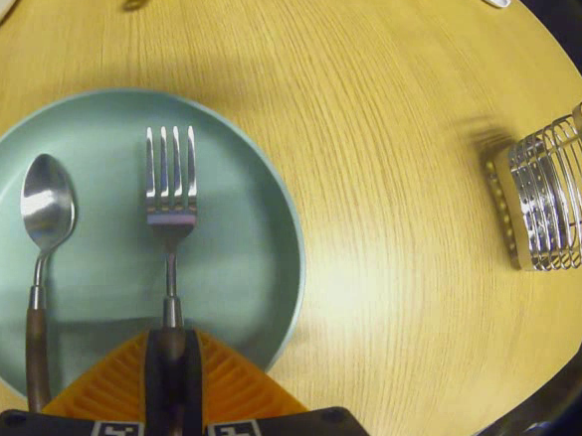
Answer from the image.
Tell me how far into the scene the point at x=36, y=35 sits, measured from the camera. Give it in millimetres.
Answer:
Roughly 179 millimetres.
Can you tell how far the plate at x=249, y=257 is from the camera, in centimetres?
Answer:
Roughly 16.5 centimetres from the viewpoint.
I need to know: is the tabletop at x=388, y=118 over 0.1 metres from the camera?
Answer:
yes
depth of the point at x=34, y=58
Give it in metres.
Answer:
I'd estimate 0.174 metres.
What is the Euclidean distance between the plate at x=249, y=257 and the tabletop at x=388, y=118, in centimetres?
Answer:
About 13.5 centimetres, straight-line.
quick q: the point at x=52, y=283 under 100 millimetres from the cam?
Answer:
no
